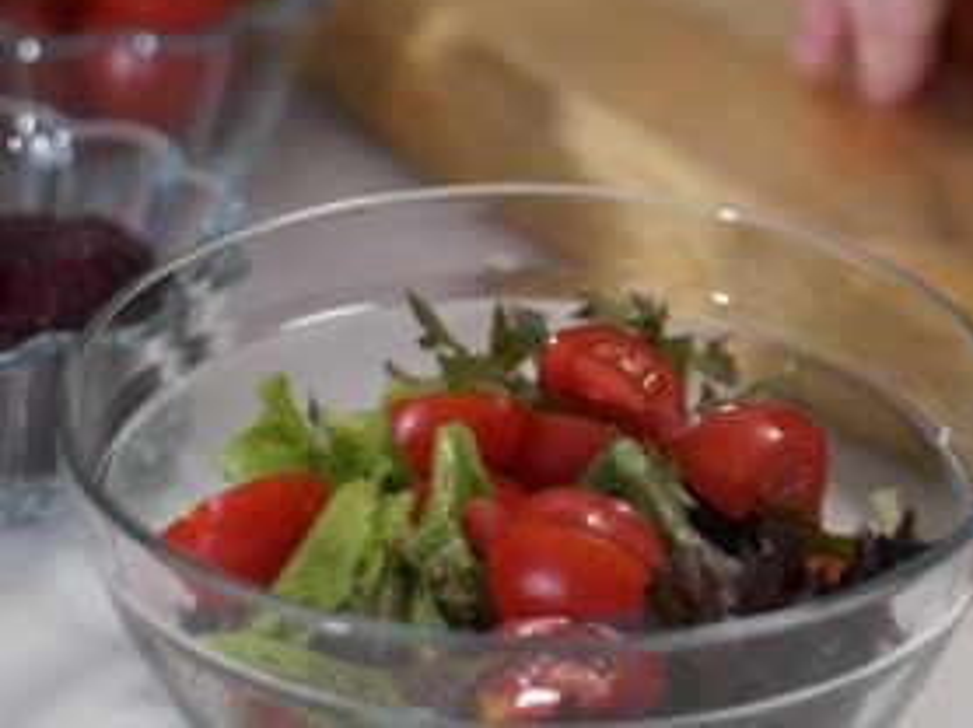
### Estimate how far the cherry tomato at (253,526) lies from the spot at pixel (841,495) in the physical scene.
4.9 inches

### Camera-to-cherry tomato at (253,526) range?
35.1 inches

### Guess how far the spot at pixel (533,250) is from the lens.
39.1 inches

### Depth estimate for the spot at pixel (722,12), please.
47.7 inches

